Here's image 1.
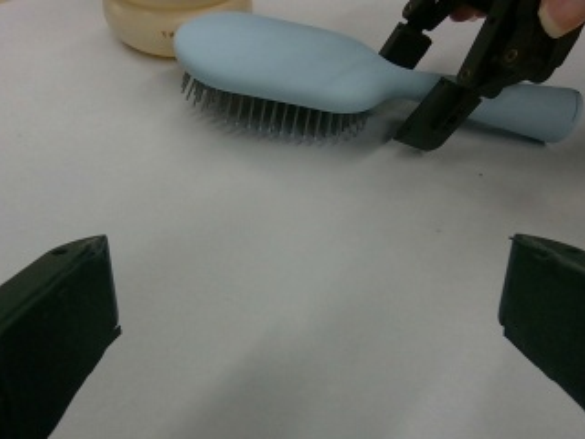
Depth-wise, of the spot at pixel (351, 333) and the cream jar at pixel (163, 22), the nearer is the spot at pixel (351, 333).
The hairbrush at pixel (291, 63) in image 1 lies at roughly 7.9 inches from the camera.
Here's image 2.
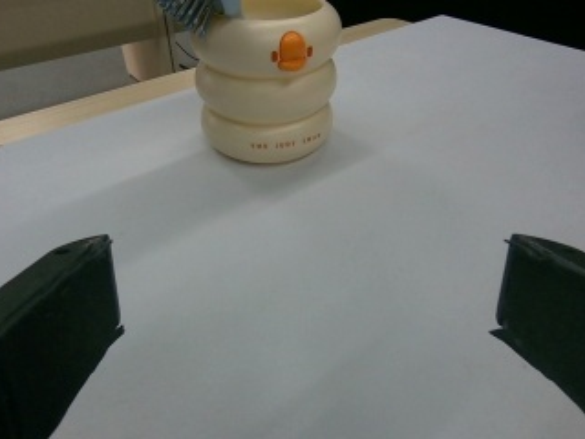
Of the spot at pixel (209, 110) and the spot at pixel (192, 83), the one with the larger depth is the spot at pixel (192, 83).
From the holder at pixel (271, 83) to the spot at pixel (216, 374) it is 6.8 inches.
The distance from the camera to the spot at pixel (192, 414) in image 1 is 5.1 inches.
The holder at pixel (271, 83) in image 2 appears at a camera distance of 9.8 inches.
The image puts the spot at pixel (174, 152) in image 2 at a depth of 12.1 inches.
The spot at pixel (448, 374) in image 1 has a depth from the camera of 5.8 inches.
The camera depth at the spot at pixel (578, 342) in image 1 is 2.8 inches.
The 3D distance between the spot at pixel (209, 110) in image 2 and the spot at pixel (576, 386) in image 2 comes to 10.3 inches.
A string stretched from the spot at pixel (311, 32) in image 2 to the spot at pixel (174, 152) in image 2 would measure 5.5 inches.
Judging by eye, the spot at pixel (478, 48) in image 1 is 7.1 inches from the camera.
